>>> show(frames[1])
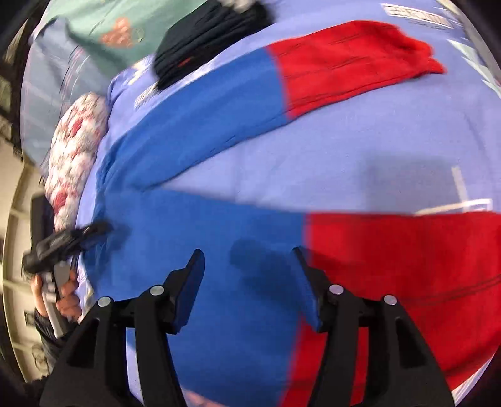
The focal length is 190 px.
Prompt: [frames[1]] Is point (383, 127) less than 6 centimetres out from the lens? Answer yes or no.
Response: no

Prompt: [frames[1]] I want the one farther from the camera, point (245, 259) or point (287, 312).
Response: point (245, 259)

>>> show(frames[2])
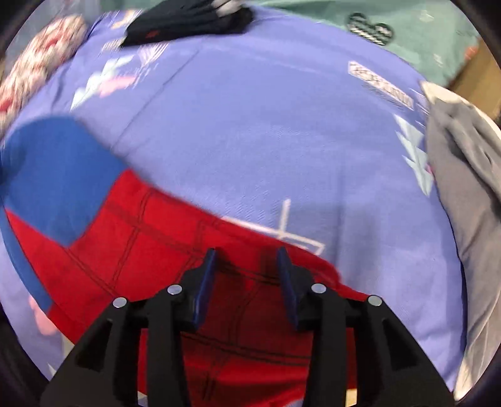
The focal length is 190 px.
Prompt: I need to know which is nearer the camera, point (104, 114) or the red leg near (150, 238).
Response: the red leg near (150, 238)

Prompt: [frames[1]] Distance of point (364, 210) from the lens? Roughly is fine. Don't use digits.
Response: eleven centimetres

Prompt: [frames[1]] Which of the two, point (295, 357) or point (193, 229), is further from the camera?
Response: point (193, 229)

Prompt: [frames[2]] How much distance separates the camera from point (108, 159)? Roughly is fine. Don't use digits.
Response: fourteen centimetres

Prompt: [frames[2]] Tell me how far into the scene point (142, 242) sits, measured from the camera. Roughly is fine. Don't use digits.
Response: twelve centimetres

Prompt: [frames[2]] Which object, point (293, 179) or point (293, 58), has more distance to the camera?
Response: point (293, 58)

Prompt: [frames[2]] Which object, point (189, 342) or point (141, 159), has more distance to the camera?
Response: point (141, 159)

